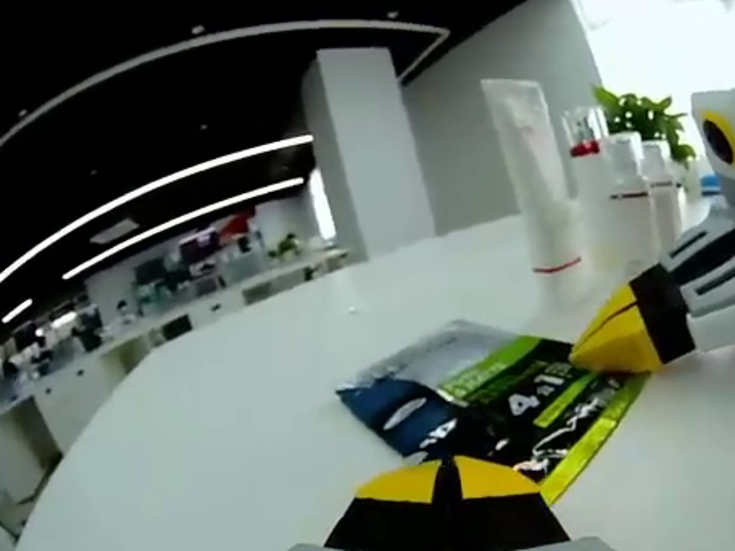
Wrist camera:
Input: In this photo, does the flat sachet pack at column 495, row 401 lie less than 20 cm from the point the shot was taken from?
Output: yes
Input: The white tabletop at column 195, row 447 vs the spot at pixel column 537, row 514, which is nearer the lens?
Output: the spot at pixel column 537, row 514
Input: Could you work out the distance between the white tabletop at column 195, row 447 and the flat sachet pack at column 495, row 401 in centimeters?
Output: 20 cm
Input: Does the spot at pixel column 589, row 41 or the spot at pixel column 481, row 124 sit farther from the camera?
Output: the spot at pixel column 481, row 124
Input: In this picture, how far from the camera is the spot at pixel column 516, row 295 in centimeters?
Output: 30 cm
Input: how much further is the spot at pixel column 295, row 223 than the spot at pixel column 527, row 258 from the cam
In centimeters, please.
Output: 455 cm
